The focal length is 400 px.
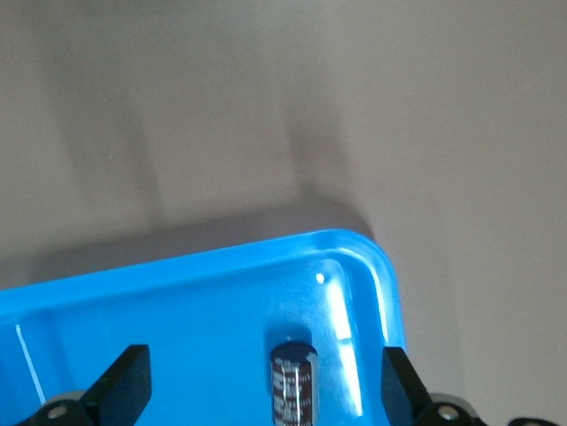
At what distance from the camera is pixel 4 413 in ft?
0.791

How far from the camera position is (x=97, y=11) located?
0.223m

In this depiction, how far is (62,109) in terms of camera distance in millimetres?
232

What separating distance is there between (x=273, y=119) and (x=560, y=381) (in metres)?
0.262

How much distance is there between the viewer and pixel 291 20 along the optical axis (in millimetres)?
223

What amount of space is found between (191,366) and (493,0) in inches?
11.34

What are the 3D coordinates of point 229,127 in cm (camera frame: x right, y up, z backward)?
(-3.2, 5.0, -23.4)

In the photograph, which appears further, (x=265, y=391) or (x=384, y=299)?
(x=265, y=391)

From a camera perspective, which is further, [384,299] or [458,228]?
[458,228]

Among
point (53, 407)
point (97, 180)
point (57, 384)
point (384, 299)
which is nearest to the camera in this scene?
point (53, 407)

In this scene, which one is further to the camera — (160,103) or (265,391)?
(265,391)

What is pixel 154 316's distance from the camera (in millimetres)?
252

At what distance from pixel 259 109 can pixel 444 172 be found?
0.387 feet

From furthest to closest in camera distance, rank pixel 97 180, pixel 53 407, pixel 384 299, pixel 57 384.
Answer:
pixel 57 384
pixel 97 180
pixel 384 299
pixel 53 407

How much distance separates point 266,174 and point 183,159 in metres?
0.051

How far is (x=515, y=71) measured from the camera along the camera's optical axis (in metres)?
0.228

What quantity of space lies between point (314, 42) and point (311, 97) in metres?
0.030

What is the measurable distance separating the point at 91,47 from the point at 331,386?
0.257 m

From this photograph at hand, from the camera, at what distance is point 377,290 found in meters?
0.217

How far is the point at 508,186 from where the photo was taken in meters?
0.240

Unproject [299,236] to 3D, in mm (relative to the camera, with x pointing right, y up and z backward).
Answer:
(9, -13, -213)

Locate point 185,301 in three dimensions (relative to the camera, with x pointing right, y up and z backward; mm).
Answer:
(-62, -56, -250)

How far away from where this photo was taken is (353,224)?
9.61 inches
